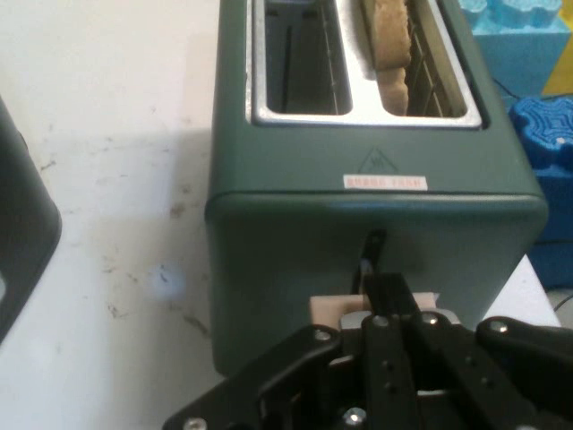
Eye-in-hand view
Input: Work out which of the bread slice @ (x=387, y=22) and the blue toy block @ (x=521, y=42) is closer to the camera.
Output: the bread slice
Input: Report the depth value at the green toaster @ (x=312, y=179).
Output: 19.4 cm
